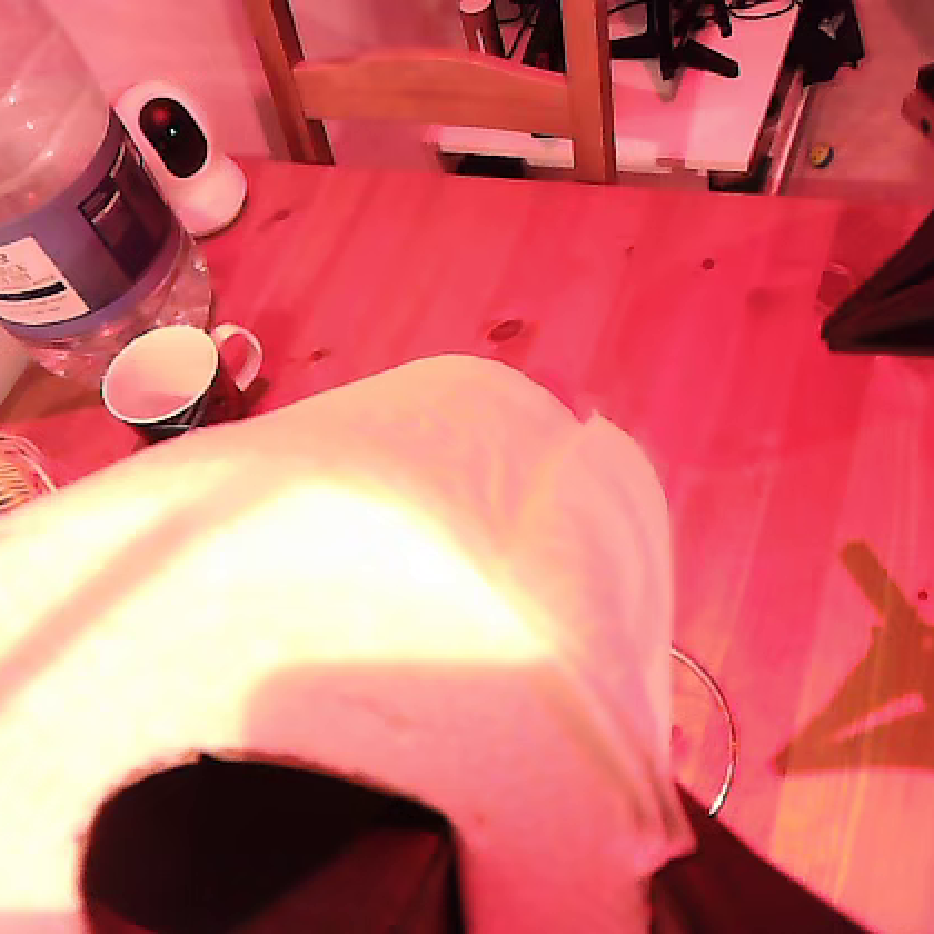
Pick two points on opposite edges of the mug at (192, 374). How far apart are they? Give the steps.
Real size ≈ 11.6 cm
Edges: (103, 400), (261, 355)
Size in pixels = √((261 - 103)² + (400 - 355)²) = 164 px
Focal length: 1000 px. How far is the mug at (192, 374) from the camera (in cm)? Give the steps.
Depth = focal length × real size / size in pixels = 1000 × 11.6 / 164 = 70.7 cm
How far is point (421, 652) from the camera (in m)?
0.096
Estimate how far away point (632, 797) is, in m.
0.102
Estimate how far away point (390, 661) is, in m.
0.096
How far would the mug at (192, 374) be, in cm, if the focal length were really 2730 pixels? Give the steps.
Depth = focal length × real size / size in pixels = 2730 × 11.6 / 164 = 193.1 cm
